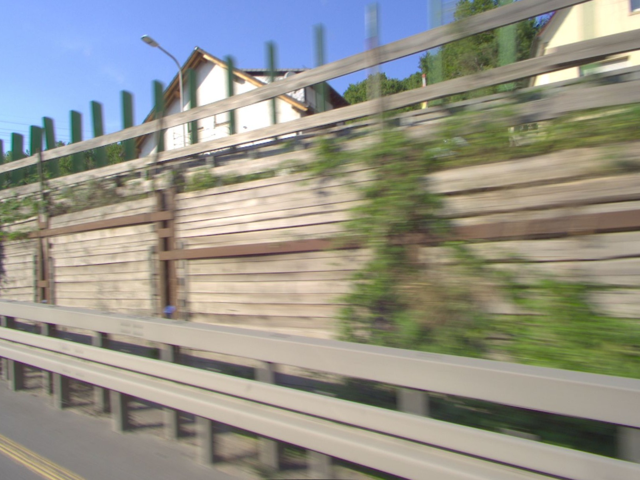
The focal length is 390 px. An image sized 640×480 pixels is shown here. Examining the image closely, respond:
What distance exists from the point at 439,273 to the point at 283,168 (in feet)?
5.96

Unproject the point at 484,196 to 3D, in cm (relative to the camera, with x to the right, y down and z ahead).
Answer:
(122, -31, 297)

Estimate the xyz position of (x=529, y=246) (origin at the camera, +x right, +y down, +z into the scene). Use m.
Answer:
(1.46, 0.04, 2.80)

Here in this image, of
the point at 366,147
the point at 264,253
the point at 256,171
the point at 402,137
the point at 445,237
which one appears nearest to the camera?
the point at 445,237

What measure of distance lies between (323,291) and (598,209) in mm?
2141

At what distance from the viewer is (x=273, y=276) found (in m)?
3.86

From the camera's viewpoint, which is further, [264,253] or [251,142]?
[251,142]

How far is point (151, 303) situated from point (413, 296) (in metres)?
3.33

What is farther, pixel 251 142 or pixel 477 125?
pixel 251 142

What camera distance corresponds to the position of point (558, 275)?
2.70 meters

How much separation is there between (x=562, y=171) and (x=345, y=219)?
165cm

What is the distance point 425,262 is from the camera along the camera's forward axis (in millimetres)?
3120

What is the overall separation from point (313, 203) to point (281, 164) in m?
0.67

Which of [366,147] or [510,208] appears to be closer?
[510,208]

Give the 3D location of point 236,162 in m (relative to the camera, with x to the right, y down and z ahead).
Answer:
(-1.13, -1.01, 5.28)

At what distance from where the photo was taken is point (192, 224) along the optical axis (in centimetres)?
446

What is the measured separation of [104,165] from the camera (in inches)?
249

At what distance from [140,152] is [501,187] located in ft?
17.7

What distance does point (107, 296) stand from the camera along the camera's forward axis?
5273mm

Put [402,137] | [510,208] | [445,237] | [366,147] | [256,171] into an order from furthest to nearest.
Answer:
[256,171] → [366,147] → [402,137] → [445,237] → [510,208]

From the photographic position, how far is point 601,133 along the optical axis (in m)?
2.95

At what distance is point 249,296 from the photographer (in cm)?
401

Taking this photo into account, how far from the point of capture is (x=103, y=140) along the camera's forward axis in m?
5.76
